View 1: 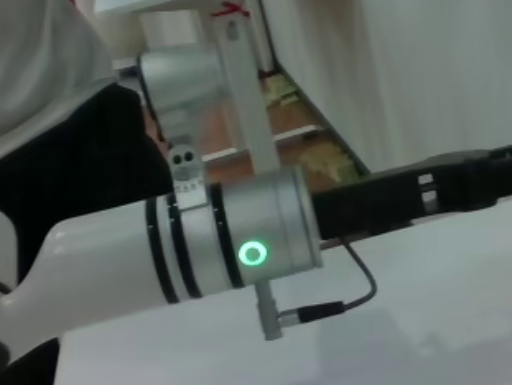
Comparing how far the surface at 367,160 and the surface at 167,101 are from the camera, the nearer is the surface at 167,101.
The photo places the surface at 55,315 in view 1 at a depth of 48.9 cm.
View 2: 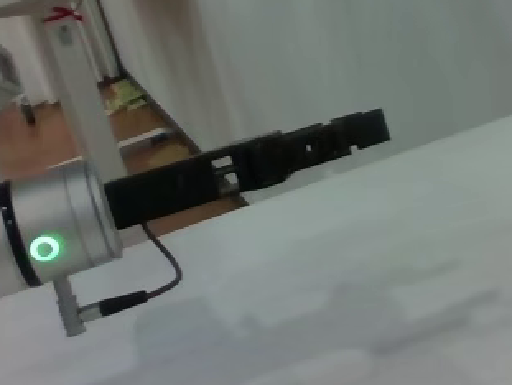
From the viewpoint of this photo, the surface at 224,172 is 48.1 cm away.
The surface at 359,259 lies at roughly 67.2 cm from the camera.
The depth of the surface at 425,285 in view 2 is 62.3 cm.
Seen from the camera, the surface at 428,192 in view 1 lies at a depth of 46.7 cm.
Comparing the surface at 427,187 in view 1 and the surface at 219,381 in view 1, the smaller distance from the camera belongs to the surface at 427,187 in view 1.
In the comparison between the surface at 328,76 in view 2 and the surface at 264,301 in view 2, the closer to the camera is the surface at 264,301 in view 2.
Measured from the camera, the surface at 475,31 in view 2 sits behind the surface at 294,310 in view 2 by 31.7 cm.
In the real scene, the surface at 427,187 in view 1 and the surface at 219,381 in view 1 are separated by 22.3 cm, point to point.
